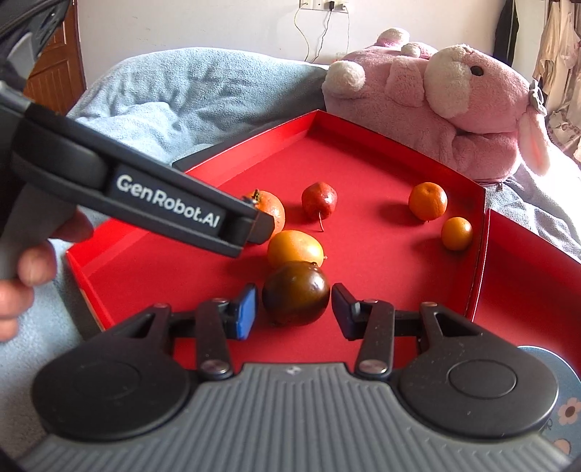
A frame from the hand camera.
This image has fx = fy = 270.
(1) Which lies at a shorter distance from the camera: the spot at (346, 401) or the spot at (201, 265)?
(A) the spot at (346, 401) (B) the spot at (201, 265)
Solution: A
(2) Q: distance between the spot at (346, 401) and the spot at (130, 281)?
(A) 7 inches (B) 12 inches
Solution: A
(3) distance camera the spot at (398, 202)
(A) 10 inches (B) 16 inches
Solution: A
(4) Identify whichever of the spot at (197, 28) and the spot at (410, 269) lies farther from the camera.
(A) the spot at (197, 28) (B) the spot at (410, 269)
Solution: A
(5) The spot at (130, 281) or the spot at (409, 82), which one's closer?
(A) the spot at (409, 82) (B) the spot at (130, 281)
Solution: B
